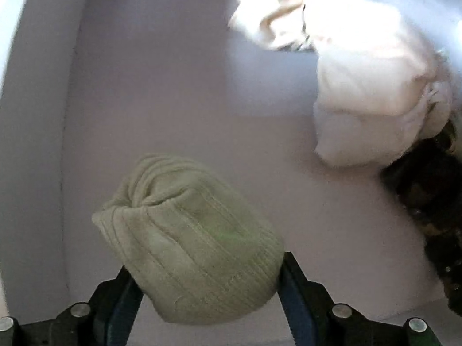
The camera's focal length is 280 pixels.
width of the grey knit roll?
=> about 5.2 cm
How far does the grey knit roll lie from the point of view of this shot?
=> about 9.5 cm
